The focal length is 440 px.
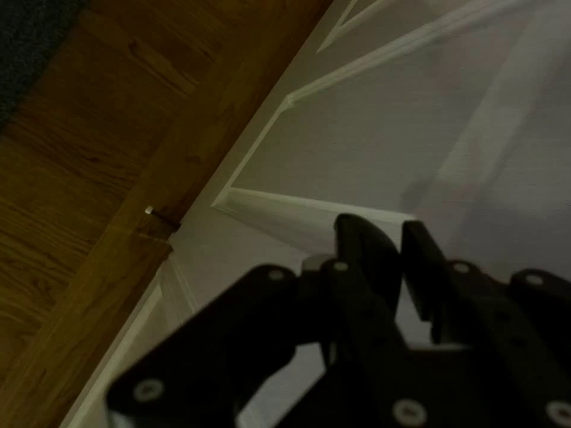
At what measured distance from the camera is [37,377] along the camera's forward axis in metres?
0.935

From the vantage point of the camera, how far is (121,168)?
95.8 cm

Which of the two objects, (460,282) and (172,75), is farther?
(172,75)

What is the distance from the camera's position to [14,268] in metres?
0.903

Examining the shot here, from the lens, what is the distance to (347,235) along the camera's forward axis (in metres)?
0.152

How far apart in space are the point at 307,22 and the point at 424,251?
41.42 inches

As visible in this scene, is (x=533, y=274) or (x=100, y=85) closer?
(x=533, y=274)

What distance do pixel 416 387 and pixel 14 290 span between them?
1018 mm

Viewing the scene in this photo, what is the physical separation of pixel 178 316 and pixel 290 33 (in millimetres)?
750

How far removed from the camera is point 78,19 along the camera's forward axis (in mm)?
906

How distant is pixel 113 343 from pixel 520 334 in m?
1.003

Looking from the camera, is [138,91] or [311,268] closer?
[311,268]

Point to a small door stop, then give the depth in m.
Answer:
(154, 213), 0.984 m

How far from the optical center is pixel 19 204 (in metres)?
0.898

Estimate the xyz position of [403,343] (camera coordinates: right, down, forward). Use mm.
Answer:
(24, 27, 88)

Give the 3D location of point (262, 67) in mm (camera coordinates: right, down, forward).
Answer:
(-54, -351, 1048)

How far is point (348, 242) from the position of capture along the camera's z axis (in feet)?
0.482

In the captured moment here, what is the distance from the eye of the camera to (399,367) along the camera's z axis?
0.078 m
